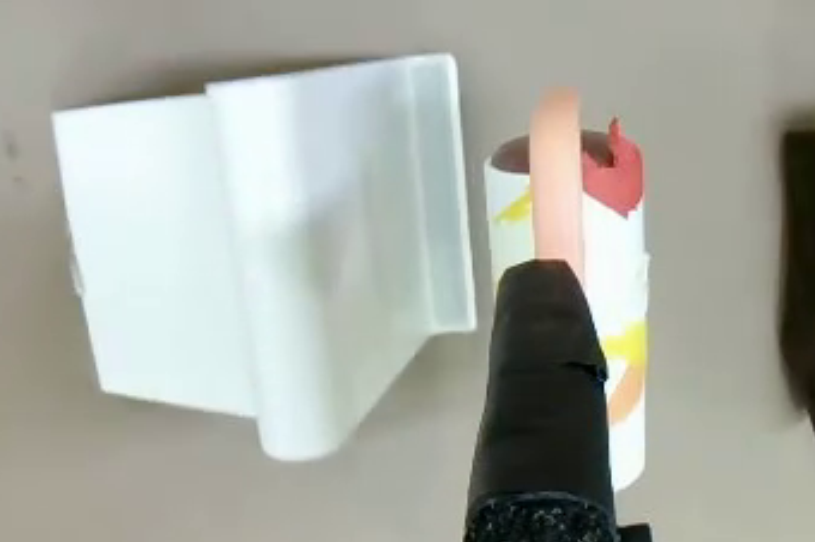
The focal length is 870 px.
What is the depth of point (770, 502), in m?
0.458
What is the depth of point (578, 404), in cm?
13.5
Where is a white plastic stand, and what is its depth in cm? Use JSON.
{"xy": [272, 250], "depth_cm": 23.0}
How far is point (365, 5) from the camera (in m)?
0.307
